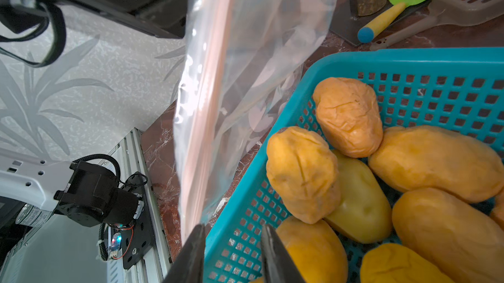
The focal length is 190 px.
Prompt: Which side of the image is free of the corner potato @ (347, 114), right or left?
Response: Left

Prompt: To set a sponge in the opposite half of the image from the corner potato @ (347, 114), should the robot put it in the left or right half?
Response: Left

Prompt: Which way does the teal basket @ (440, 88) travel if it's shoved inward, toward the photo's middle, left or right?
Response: Left

